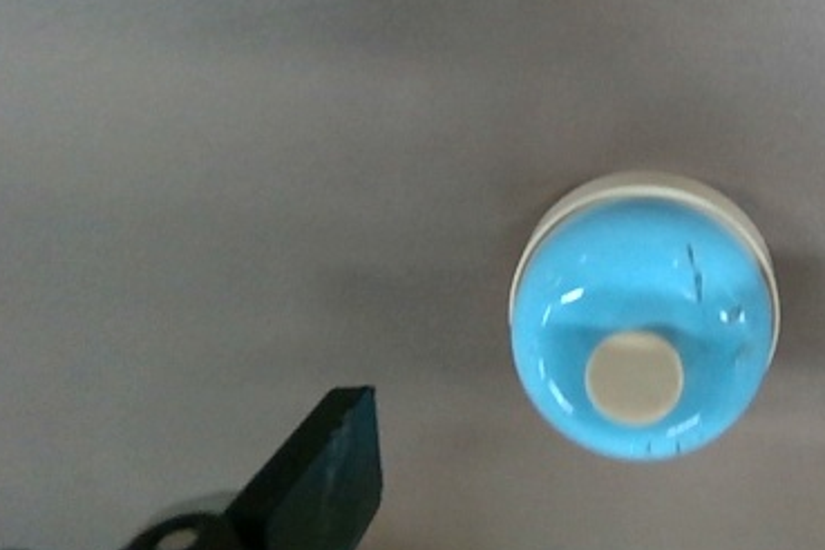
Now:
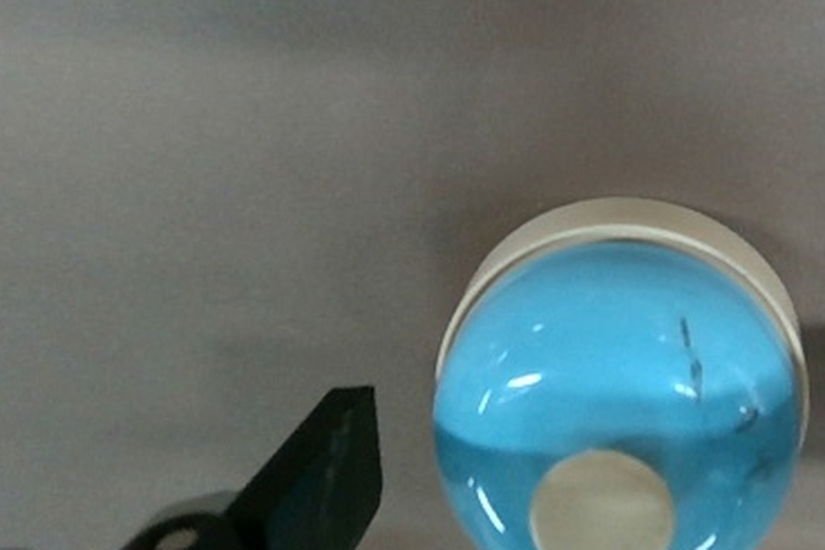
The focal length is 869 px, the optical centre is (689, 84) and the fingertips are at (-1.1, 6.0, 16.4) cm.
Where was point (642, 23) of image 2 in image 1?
[659, 45]
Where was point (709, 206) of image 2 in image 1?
[706, 176]
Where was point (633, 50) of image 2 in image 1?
[652, 64]
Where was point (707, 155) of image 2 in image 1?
[705, 139]
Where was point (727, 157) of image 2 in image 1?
[719, 141]
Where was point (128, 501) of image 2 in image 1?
[247, 401]
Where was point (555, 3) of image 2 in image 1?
[596, 30]
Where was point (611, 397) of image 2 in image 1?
[640, 299]
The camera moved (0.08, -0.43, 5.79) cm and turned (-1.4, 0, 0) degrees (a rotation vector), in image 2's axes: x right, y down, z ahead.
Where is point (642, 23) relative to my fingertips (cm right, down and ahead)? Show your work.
In image 1: (659, 45)
Lens distortion: small
With the camera's turn undone = (659, 45) rotated by (1.4, 0, 0) degrees = (659, 24)
Disparity in x = 659 - 642 = 17 px
Pixels from centre = 659 - 689 = -30 px
Depth = (focal length · move right - pixels from centre · move ahead) / disparity = (869 · 0.08 - (-30) · 5.79) / 17 = (69.52 - (-173.7)) / 17 = 243.22 / 17 = 14.3 cm
Right of the camera = (x - centre x) · depth / focal length = (642 - 689) · 14.3 / 869 = -0.8 cm
Down from the camera = (y - centre y) · depth / focal length = (23 - 84) · 14.3 / 869 = -1.0 cm
Offset = (right, down, depth) - fingertips = (-0.8, -1.0, 14.3) - (-1.1, 6.0, 16.4) = (0.3, -7.0, -2.1) cm
Between the fingers? no
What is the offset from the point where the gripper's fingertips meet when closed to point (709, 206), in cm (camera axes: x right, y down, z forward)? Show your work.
In image 1: (706, 176)
Lens distortion: small
With the camera's turn undone = (706, 176) rotated by (1.4, 0, 0) degrees = (706, 155)
Disparity in y = 155 - 206 = -51 px
Pixels from centre = 155 - 84 = 71 px
Depth = (focal length · move down - pixels from centre · move ahead) / disparity = (869 · (-0.43) - 71 · 5.79) / (-51) = (-373.67 - 411.09) / (-51) = -784.76 / (-51) = 15.4 cm
Right of the camera = (x - centre x) · depth / focal length = (709 - 689) · 15.4 / 869 = 0.4 cm
Down from the camera = (y - centre y) · depth / focal length = (206 - 84) · 15.4 / 869 = 2.2 cm
Offset = (right, down, depth) - fingertips = (0.4, 2.2, 15.4) - (-1.1, 6.0, 16.4) = (1.5, -3.8, -1.0) cm
Between the fingers? no
